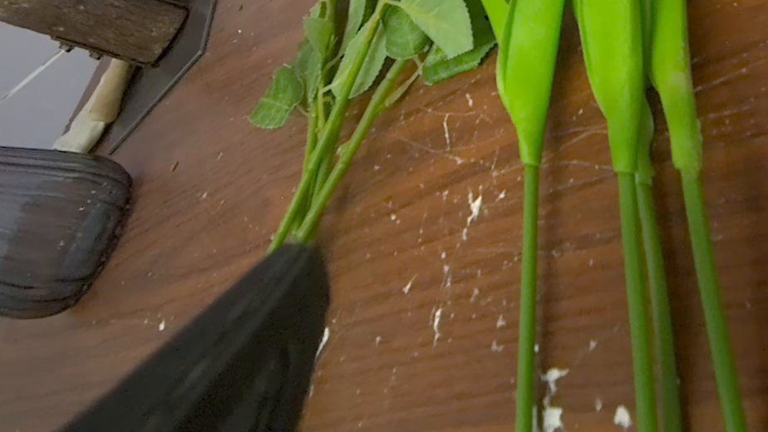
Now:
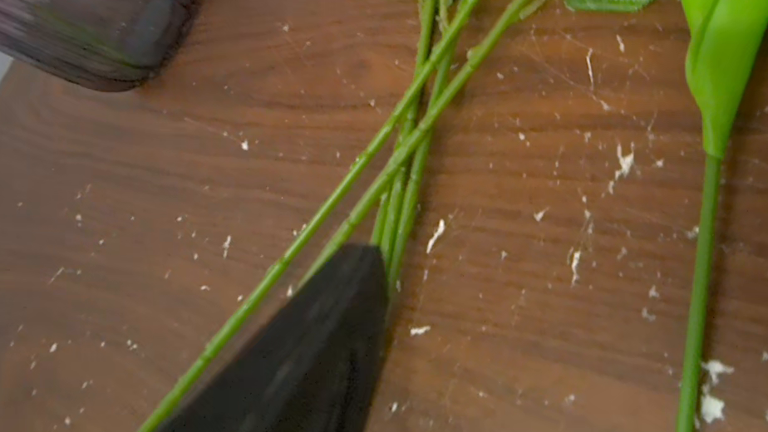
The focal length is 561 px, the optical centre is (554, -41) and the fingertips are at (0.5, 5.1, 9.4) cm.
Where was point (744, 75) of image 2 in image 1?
[547, 82]
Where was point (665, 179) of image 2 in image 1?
[507, 208]
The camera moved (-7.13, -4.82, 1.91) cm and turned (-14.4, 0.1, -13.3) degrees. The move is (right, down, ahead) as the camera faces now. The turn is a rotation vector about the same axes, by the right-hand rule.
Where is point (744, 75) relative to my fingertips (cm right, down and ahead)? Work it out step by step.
In image 1: (547, 82)
Lens distortion: small
With the camera's turn undone = (547, 82) rotated by (14.4, -0.1, 13.3) degrees = (535, -65)
Parallax in x = 535 - 744 = -209 px
Pixels from centre = 535 - 554 = -19 px
Depth = (focal length * move right - pixels from centre * move ahead) / parallax = (561 * (-7.13) - (-19) * 1.91) / (-209) = (-3999.93 - (-36.29)) / (-209) = -3963.64 / (-209) = 19.0 cm
Right of the camera ≈ 6.4 cm
Down from the camera ≈ 3.6 cm
From the fingertips = (right, down, depth) - fingertips = (6.4, 3.6, 19.0) - (0.5, 5.1, 9.4) = (5.9, -1.5, 9.6) cm
If I closed now, would that point be between the fingertips? no
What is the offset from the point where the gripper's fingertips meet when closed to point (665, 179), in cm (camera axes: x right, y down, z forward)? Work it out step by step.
In image 1: (507, 208)
Lens distortion: small
With the camera's turn undone = (507, 208) rotated by (14.4, -0.1, 13.3) degrees = (473, 39)
Parallax in x = 473 - 665 = -192 px
Pixels from centre = 473 - 554 = -81 px
Depth = (focal length * move right - pixels from centre * move ahead) / parallax = (561 * (-7.13) - (-81) * 1.91) / (-192) = (-3999.93 - (-154.71)) / (-192) = -3845.22 / (-192) = 20.0 cm
Right of the camera ≈ 3.9 cm
Down from the camera ≈ 7.3 cm
From the fingertips = (right, down, depth) - fingertips = (3.9, 7.3, 20.0) - (0.5, 5.1, 9.4) = (3.4, 2.2, 10.6) cm
If I closed now, would that point be between the fingertips? no
